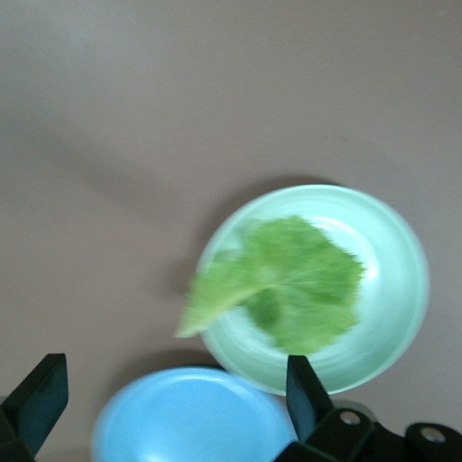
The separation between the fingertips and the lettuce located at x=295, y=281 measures 19.2 cm.
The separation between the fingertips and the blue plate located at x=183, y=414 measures 24.5 cm.
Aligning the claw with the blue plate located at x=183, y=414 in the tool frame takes 0.7 cm to the left and 13.8 cm down.
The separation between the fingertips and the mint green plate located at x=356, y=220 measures 22.9 cm.
